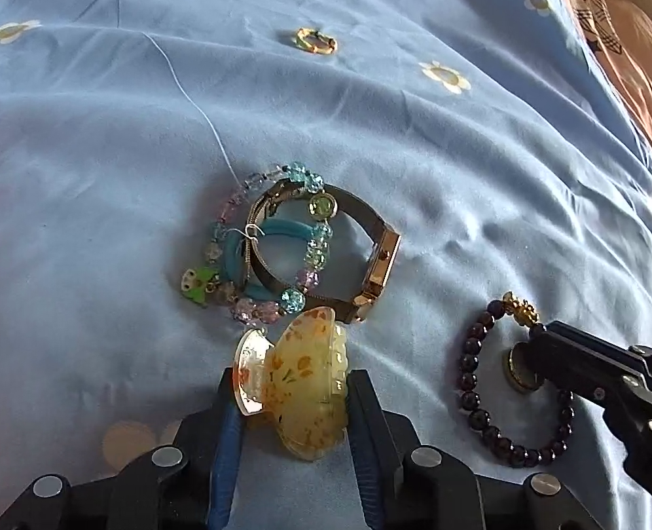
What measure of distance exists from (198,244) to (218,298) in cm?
2.4

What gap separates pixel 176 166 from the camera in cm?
16.0

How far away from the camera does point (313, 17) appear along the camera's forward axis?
0.948ft

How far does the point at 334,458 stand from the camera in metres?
0.117

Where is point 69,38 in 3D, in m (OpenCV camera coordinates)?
(-0.157, -0.145, 0.186)

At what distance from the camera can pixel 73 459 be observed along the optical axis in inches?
3.72

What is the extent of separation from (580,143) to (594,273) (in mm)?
260

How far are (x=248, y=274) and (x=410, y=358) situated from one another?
0.217 ft

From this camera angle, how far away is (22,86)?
159 millimetres

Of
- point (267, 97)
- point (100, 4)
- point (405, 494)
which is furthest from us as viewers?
point (100, 4)

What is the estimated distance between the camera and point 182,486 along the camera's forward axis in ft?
0.225

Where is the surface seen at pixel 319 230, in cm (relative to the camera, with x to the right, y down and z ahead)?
(-0.2, -1.3, 15.3)

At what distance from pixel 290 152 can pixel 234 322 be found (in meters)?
0.083

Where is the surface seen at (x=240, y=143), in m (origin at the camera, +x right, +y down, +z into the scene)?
(-0.038, -0.055, 0.173)

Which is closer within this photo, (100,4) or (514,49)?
(100,4)

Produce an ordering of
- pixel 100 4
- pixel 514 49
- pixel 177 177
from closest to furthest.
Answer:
1. pixel 177 177
2. pixel 100 4
3. pixel 514 49

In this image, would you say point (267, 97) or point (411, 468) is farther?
point (267, 97)

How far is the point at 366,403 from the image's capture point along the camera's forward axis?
0.099m

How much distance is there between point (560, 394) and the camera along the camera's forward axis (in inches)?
5.91

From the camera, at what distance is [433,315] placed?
6.23 inches

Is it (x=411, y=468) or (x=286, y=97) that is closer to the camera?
(x=411, y=468)

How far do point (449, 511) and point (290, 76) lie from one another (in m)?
0.210

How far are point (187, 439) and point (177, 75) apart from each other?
0.183 meters
